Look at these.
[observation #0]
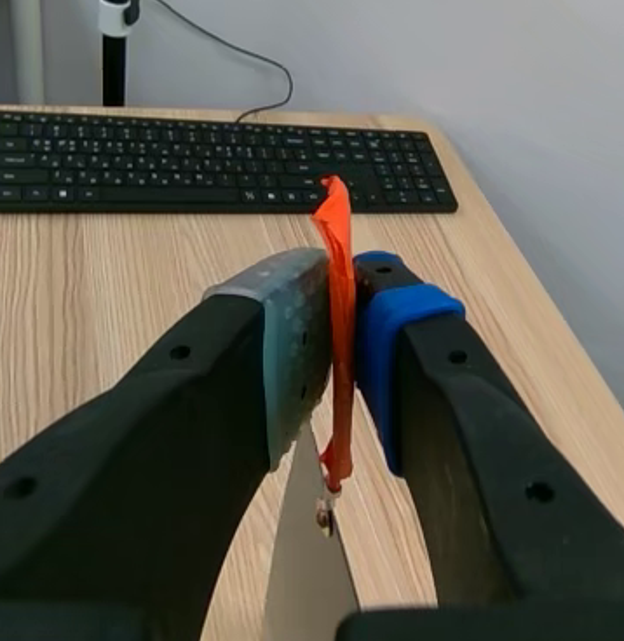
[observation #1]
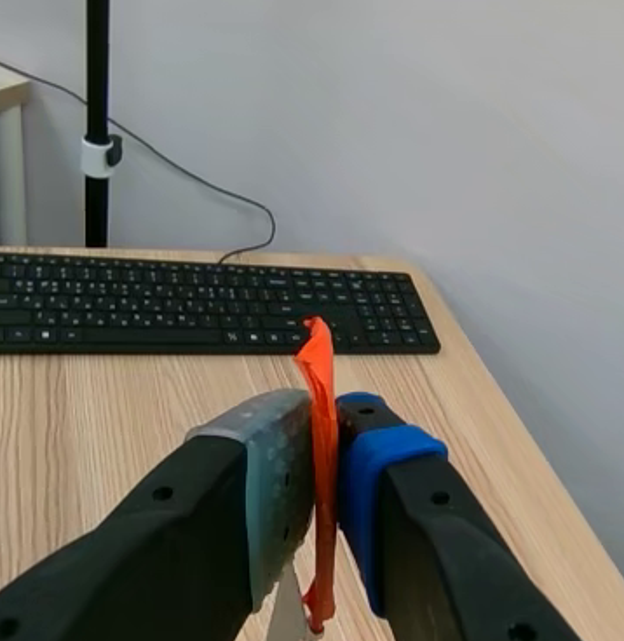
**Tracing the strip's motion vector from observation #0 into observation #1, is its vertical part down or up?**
Down.

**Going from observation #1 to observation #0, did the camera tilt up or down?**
Down.

